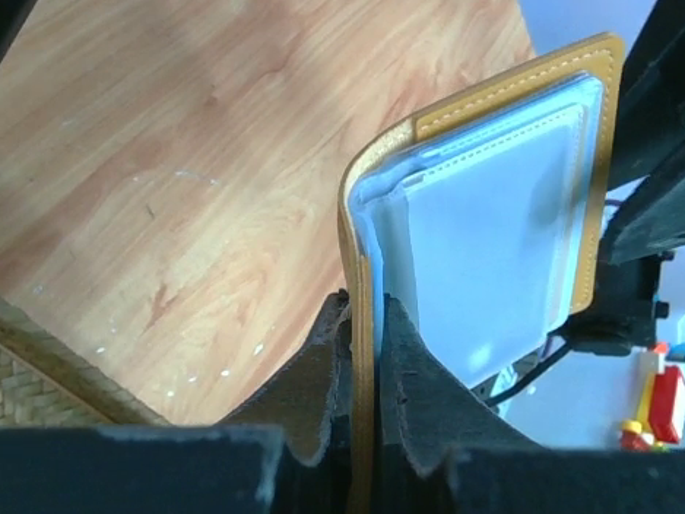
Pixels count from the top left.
Operator: How much more distant from the viewpoint is the surface at (286, 316) than the surface at (452, 311), in m?
Robot: It's 0.222 m farther away.
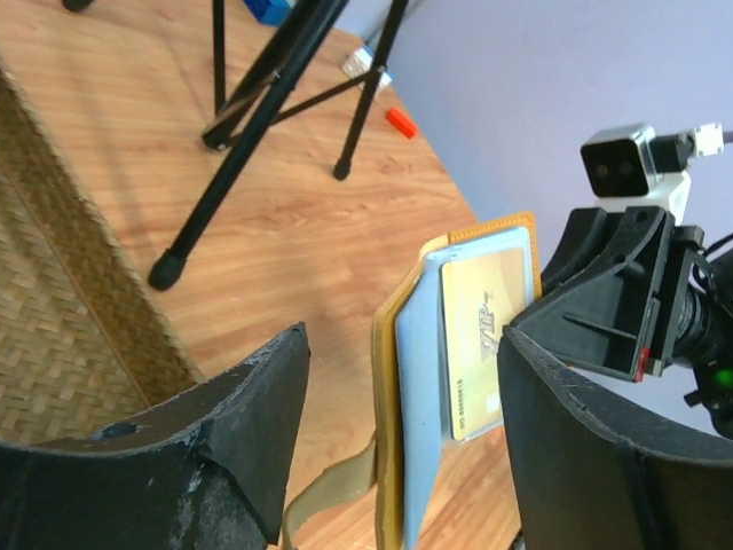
Operator: How much more distant from the viewpoint is the surface at (124, 30) than the surface at (78, 425), in m?
Robot: It's 0.194 m farther away.
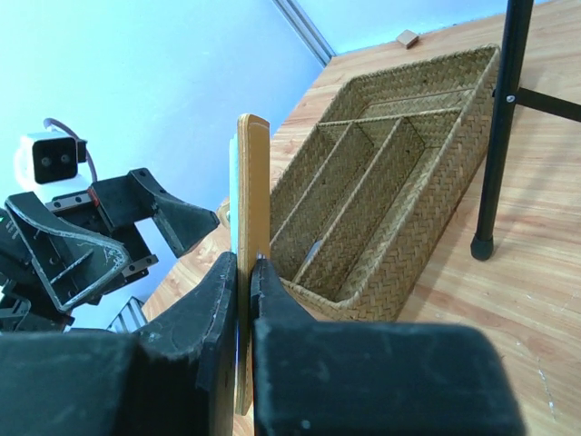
Operator: How much more distant from the viewpoint is the surface at (227, 69) than the surface at (478, 246), in m?
Robot: It's 0.476 m farther away.
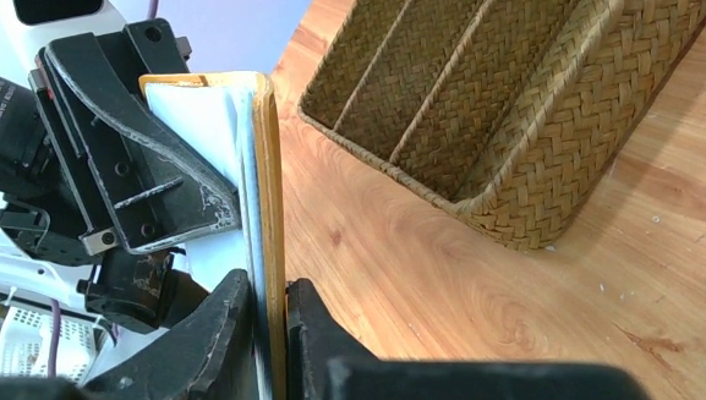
Operator: How much more distant from the viewpoint is the surface at (464, 15) than the surface at (486, 256), in m?
Robot: It's 0.083 m farther away.
